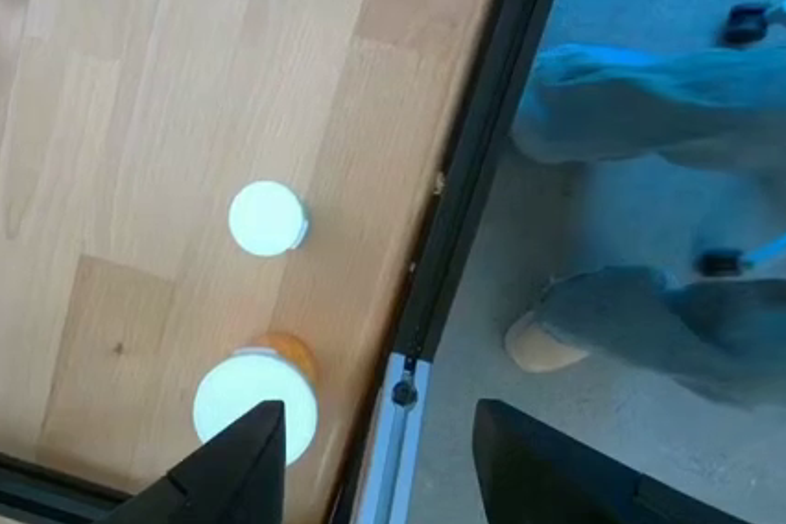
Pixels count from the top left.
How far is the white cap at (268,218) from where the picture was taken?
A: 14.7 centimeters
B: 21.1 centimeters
B
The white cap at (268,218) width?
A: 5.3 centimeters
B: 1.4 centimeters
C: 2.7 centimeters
C
